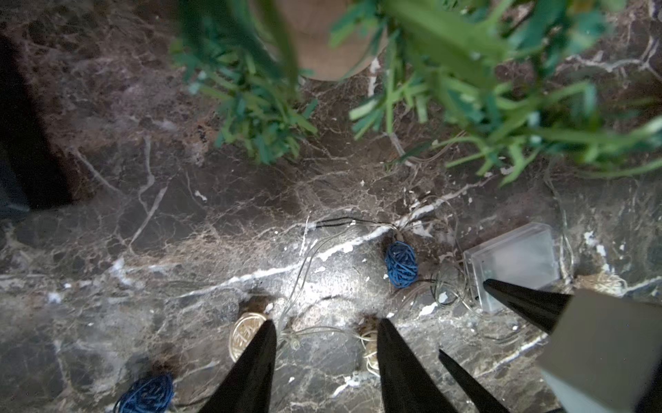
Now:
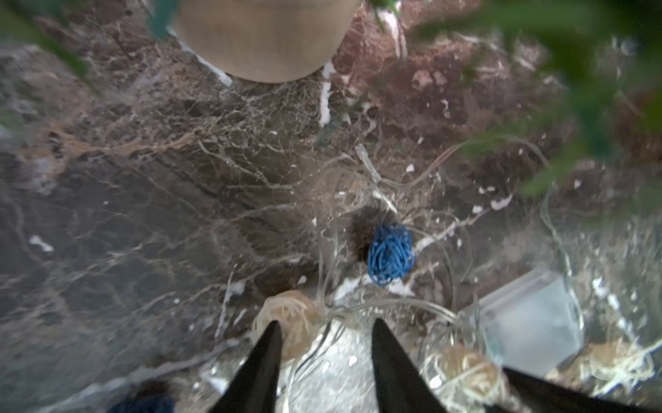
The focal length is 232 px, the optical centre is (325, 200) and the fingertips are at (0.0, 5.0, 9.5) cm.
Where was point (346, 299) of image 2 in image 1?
[382, 237]
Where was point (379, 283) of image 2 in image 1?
[406, 227]
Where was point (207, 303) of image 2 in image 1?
[294, 235]
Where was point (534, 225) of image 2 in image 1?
[536, 187]
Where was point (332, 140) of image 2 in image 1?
[375, 123]
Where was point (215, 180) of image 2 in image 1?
[296, 154]
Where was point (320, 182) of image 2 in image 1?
[366, 154]
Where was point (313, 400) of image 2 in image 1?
[359, 298]
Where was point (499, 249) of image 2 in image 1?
[503, 205]
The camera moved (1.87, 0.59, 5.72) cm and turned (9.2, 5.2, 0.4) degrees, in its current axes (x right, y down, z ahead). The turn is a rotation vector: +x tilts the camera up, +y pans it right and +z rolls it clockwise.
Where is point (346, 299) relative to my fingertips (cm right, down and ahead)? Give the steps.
Match in image 1: (382, 237)
Lens distortion: small, but non-square pixels can throw off triangulation
Depth ≈ 13.5 cm
Right of the camera ≈ 1.2 cm
Down from the camera ≈ 5.4 cm
From the fingertips = (right, down, depth) - fingertips = (1.2, 5.4, 13.5) - (0.0, 5.0, 9.5) = (1.2, 0.4, 4.0) cm
Between the fingers? no
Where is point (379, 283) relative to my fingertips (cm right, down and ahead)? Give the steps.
Match in image 1: (406, 227)
Lens distortion: small, but non-square pixels can throw off triangulation
Depth ≈ 12.9 cm
Right of the camera ≈ 3.0 cm
Down from the camera ≈ 4.3 cm
From the fingertips = (right, down, depth) - fingertips = (3.0, 4.3, 12.9) - (0.0, 5.0, 9.5) = (3.0, -0.7, 3.4) cm
Between the fingers? no
